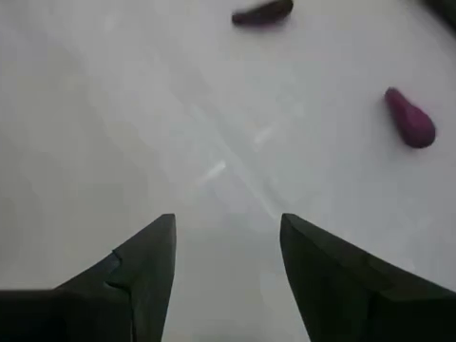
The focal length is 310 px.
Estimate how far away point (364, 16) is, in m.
0.31
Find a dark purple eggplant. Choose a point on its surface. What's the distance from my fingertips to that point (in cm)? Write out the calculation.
Where the fingertips would meet: pixel (230, 226), depth ≈ 10.9 cm
Dark purple eggplant: pixel (413, 123), depth ≈ 26.5 cm
Ahead = object depth − fingertip depth = 26.5 − 10.9 = 15.6 cm
Right of the fingertips ≈ 17.5 cm
Down from the fingertips ≈ -6.2 cm
Straight-line distance = √(ahead² + right² + down²) = √(15.6² + 17.5² + (-6.2)²) = 24.2 cm
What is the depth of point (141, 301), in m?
0.07
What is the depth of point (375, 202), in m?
0.27
